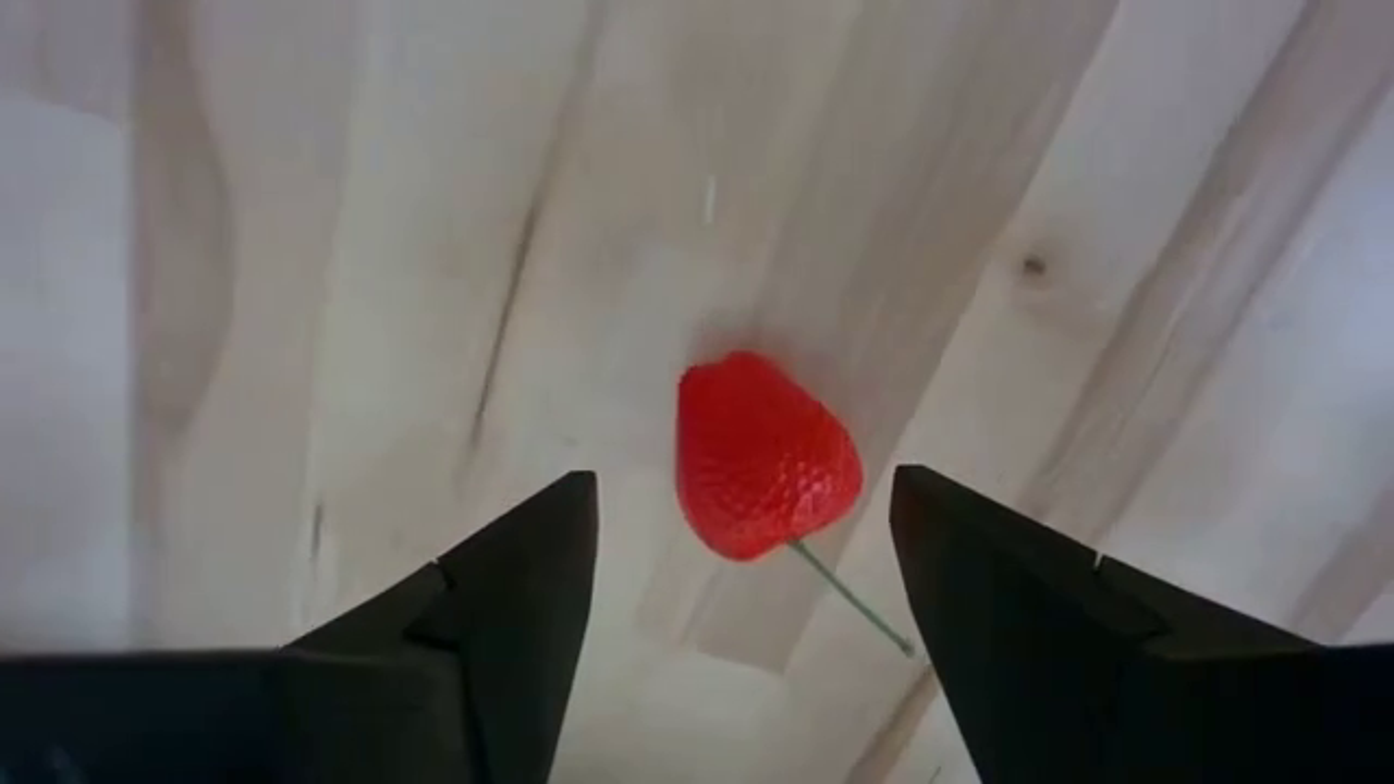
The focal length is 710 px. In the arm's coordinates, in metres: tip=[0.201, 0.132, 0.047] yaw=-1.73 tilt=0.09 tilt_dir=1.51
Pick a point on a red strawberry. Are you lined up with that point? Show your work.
Red strawberry: pixel (767, 454)
Going straight down, the gripper lands at: (763, 433)
Error right in the picture ≈ 0.001 m
Error up in the picture ≈ -0.004 m
Picture right, in the arm's axes = (cos(yaw), sin(yaw)) = (cos(-1.73), sin(-1.73)) = (-0.159, -0.987)
Picture up, in the arm's axes = (-sin(yaw), cos(yaw)) = (0.987, -0.159)
Move = error right × picture right + error up × picture up = 0.001 × (-0.159, -0.987) + (-0.004) × (0.987, -0.159) = (-0.004, 0.000) m
New position = tip + move = (0.201, 0.132) + (-0.004, 0.000) = (0.197, 0.132) m
Distance to move = √((-0.004)² + 0.000²) = 0.004 m
Lined up (within 0.02 m)? 0.004 < 0.02, so yes
